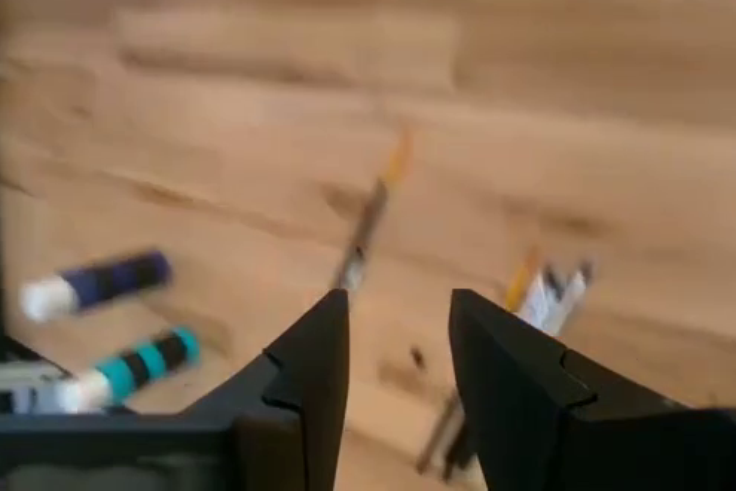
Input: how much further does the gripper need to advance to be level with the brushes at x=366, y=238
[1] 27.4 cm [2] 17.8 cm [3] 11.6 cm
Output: 2
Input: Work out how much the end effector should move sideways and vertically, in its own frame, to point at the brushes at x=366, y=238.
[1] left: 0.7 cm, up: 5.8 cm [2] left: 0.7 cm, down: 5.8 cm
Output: 2
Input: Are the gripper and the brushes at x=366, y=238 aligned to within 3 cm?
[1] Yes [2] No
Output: 2
